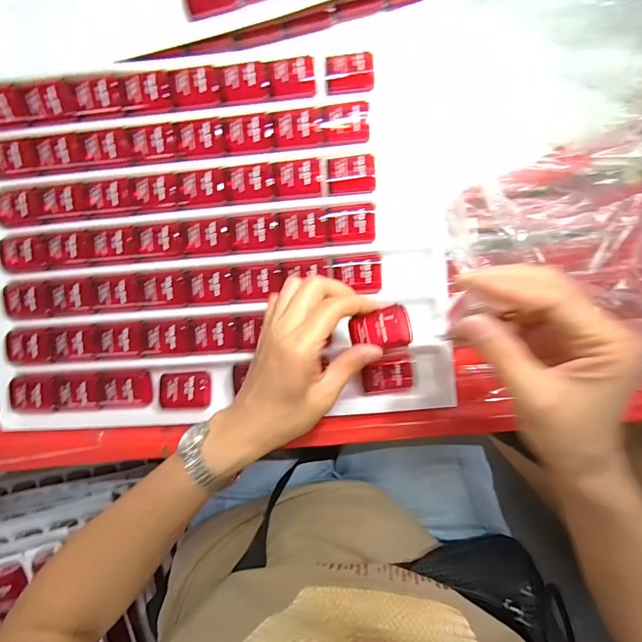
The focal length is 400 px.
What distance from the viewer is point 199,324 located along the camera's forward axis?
32.5cm

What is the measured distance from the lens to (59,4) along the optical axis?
0.376 metres

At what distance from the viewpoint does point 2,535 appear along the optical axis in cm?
45.1

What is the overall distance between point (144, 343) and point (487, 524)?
1.200ft

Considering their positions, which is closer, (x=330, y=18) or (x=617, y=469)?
(x=617, y=469)

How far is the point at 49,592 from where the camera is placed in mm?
240

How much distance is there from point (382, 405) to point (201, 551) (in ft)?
0.733

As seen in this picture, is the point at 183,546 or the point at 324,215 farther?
the point at 183,546

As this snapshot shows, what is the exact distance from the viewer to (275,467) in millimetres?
420

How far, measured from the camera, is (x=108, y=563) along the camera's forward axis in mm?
257

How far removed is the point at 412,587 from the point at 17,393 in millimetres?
356

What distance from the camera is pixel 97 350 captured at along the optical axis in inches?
12.88

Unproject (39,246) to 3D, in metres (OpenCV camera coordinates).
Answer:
(-0.244, -0.064, 0.332)

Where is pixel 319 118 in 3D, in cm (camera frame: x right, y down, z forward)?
(-0.2, -16.2, 32.2)

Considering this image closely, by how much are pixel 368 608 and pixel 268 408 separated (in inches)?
6.47

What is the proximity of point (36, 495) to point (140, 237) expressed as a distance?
47.3 cm

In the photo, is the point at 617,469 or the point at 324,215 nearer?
the point at 617,469

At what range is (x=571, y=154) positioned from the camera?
1.056ft

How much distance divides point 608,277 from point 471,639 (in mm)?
292

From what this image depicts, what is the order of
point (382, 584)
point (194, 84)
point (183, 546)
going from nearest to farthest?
point (382, 584), point (194, 84), point (183, 546)

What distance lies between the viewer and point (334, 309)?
0.865 feet

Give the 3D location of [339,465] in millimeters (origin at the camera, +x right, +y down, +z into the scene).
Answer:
(19, 167, 452)

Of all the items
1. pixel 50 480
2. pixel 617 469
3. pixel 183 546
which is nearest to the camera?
pixel 617 469
